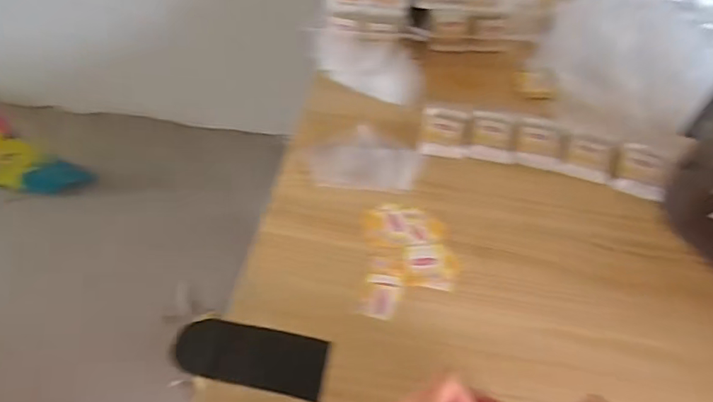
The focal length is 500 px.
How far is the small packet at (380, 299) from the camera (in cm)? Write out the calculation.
Edge pixels: (383, 274), (383, 320)
True size ≈ 5.1 cm
Size in pixels = 320 - 274 = 46 px
Depth = focal length · true size / size in pixels = 500 · 5.1 / 46 = 55.4 cm
